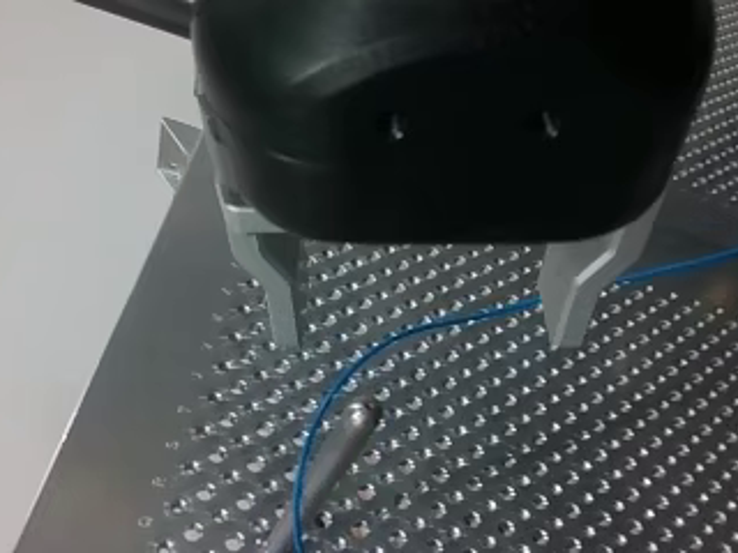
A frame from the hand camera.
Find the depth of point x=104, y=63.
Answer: 19.7in
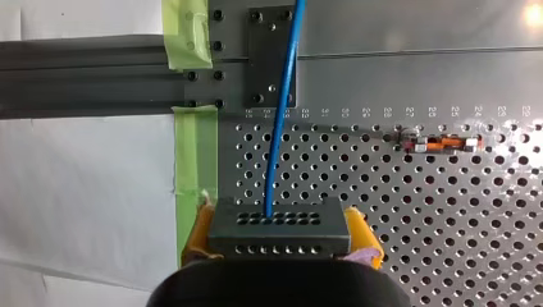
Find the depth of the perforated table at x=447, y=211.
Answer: 14.6in
